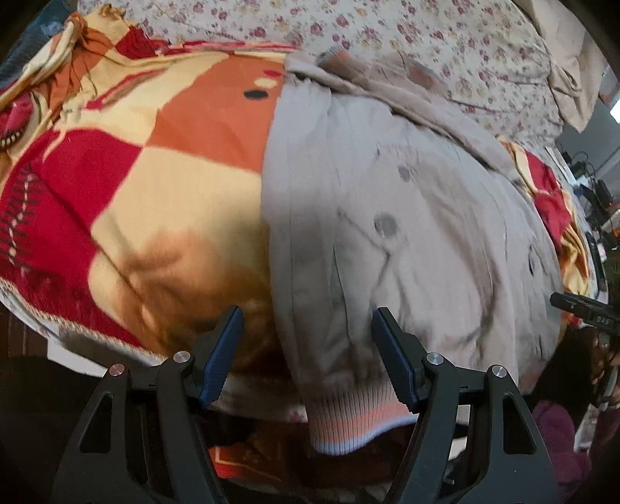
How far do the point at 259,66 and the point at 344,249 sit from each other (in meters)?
0.340

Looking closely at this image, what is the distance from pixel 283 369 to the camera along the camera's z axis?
0.459ft

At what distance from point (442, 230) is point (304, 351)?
0.144m

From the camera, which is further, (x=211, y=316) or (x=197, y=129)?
(x=197, y=129)

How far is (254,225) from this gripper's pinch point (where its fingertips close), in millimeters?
65

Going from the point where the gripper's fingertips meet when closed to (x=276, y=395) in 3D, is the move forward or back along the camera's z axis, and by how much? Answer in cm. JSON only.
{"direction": "forward", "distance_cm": 2.7}

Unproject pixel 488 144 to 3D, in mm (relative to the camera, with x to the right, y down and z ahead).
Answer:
(304, -186, 285)

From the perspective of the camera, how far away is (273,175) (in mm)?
149

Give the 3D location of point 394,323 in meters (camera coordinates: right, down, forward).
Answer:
(0.039, 0.030, 0.098)

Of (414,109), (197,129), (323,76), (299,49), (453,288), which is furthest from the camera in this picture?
(299,49)

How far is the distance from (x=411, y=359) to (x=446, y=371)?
0.047ft

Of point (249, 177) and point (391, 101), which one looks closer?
point (249, 177)

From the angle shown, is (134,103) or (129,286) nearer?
(129,286)

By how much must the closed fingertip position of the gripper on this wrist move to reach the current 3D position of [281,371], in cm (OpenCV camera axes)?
(-1.6, 4.1, 1.0)

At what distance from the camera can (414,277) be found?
13.9 centimetres

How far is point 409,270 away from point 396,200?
5.8cm

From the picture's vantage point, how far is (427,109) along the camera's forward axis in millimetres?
256

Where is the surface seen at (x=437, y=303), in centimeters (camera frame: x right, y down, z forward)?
(8.4, 3.2, 13.7)

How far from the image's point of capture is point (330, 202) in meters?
0.146

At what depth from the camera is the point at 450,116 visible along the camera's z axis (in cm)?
28.3

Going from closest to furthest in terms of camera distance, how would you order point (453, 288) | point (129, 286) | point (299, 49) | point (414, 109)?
point (129, 286) → point (453, 288) → point (414, 109) → point (299, 49)

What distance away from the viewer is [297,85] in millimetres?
222

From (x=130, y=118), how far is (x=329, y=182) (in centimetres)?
20.0

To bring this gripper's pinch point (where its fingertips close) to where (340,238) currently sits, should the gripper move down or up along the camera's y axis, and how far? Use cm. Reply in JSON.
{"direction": "up", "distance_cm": 4.4}

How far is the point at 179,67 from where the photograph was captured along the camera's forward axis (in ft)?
0.715

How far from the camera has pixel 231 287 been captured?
133 mm

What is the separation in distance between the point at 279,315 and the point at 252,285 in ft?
0.096
